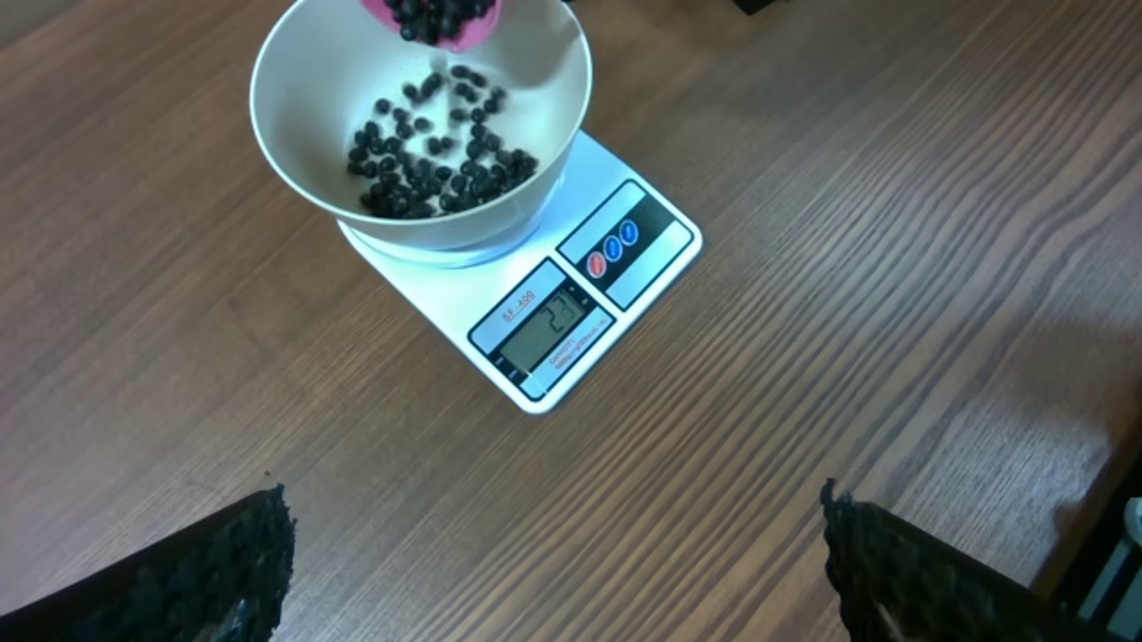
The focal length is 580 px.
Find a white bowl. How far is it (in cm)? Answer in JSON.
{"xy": [339, 63], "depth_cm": 32.1}
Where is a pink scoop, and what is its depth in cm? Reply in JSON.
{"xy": [477, 29], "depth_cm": 26.4}
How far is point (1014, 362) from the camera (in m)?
0.345
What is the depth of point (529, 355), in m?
0.323
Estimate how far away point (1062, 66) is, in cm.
41.5
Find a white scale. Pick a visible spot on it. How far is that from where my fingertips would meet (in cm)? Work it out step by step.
Where the fingertips would meet: pixel (566, 527), depth ≈ 9.5 cm
White scale: pixel (532, 296), depth ≈ 33.1 cm
Forward = object depth - fingertip depth = 33.1 - 9.5 = 23.6 cm
Right of the fingertips ≈ -2.2 cm
Down from the fingertips ≈ -4.8 cm
Distance = sqrt(forward^2 + right^2 + down^2) = sqrt(23.6^2 + (-2.2)^2 + (-4.8)^2) = 24.2 cm
